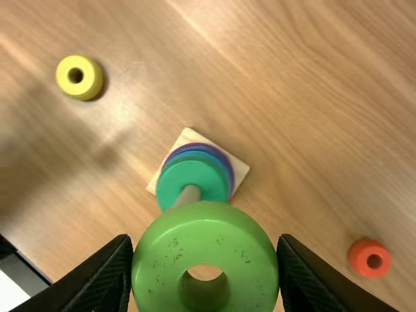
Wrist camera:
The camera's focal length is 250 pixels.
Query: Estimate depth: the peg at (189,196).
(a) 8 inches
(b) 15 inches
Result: a
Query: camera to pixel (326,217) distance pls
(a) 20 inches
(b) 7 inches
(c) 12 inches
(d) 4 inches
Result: c
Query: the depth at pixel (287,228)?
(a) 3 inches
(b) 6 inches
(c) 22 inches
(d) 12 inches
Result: d
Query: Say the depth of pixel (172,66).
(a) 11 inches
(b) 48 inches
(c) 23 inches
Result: a
